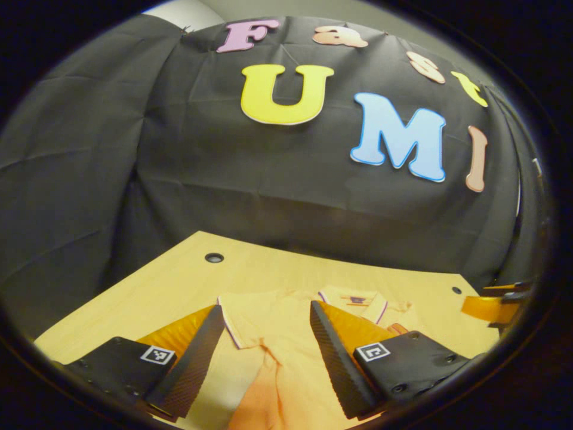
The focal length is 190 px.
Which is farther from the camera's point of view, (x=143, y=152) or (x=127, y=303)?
(x=143, y=152)

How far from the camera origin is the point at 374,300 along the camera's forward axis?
396 millimetres

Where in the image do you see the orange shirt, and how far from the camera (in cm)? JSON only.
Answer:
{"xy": [277, 334], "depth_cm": 28.4}

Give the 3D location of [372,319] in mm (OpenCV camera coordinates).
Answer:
(201, 259, 337)

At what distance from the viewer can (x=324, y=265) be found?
57.1 centimetres

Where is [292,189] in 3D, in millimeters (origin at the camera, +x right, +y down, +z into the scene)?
(22, -98, 647)

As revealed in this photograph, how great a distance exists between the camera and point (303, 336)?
0.925ft

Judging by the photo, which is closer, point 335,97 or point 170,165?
point 335,97

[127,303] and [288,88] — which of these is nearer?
[127,303]

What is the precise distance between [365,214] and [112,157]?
3.482ft

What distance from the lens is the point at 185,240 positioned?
0.586m

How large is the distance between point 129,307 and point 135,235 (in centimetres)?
71.4

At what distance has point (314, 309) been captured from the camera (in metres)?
0.126

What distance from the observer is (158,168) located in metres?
0.678

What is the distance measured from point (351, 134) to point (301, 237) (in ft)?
1.476

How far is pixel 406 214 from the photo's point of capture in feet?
1.841

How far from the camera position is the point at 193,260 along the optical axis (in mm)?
487

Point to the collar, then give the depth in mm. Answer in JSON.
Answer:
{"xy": [360, 298], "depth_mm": 408}

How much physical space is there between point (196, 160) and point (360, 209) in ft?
2.091
